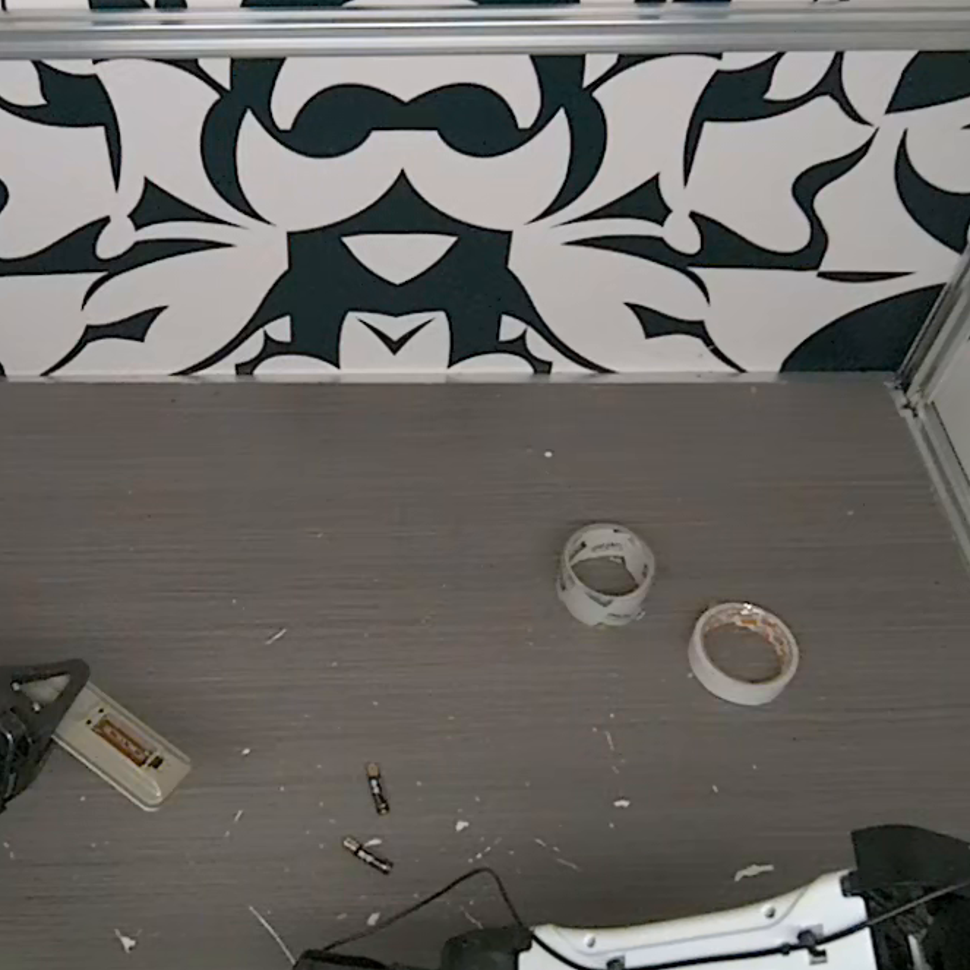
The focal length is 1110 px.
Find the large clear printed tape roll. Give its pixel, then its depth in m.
(606, 572), 1.070 m
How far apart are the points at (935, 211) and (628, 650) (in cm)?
55.1
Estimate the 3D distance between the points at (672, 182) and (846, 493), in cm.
37.7
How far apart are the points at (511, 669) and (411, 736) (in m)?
0.119
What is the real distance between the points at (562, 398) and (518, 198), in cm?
25.2
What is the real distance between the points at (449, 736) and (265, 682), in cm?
17.6
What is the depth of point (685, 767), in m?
0.950
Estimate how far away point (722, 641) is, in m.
1.018
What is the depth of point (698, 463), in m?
1.207
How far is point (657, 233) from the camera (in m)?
1.132
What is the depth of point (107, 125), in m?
1.034
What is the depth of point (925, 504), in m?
1.152
